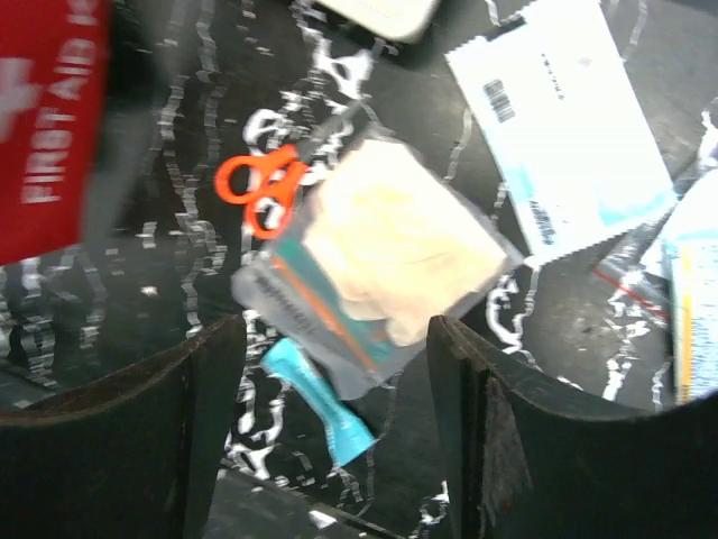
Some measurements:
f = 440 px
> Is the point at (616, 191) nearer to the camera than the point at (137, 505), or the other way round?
point at (137, 505)
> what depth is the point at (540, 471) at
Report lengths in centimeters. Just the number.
6.1
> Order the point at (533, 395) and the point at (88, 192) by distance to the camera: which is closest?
point at (533, 395)
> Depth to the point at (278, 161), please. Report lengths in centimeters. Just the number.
22.4
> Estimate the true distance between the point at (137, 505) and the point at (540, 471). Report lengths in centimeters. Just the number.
6.5
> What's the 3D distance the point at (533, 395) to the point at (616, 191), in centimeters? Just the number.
14.2
